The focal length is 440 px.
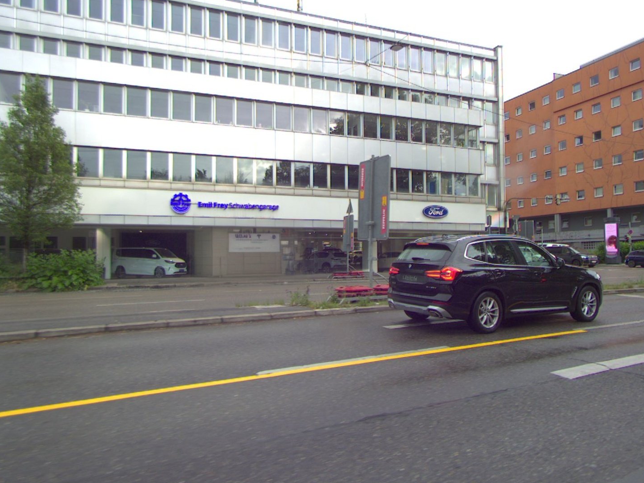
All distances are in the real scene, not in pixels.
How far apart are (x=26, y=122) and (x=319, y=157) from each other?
52.8 ft

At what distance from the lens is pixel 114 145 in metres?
24.2

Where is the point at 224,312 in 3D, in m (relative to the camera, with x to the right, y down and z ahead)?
(-1.87, 1.31, 8.43)

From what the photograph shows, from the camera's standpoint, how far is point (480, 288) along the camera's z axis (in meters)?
7.86

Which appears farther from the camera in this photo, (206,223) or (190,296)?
(206,223)

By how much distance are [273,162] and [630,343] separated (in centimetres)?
2323

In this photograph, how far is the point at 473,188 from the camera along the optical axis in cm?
3377

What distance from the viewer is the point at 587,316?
9.11m

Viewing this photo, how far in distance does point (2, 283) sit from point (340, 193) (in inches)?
750

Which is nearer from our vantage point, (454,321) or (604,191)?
(454,321)

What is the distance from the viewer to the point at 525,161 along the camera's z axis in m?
77.5

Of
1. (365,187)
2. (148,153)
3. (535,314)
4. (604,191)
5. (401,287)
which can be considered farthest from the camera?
(604,191)

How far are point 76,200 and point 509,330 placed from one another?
22.9 meters

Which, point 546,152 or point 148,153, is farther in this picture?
point 546,152

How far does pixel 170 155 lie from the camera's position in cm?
2537

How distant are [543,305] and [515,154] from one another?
7911 centimetres

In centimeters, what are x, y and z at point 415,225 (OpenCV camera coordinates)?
(658, -107, 3151)

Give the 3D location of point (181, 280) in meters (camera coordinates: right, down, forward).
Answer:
(-6.99, 1.86, 21.74)

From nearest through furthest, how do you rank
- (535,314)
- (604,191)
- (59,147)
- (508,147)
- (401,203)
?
(535,314) → (59,147) → (401,203) → (604,191) → (508,147)

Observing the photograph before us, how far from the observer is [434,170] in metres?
32.7

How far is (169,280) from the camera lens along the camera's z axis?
21.6 meters

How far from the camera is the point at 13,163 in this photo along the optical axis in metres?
18.5

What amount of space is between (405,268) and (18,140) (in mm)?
19381
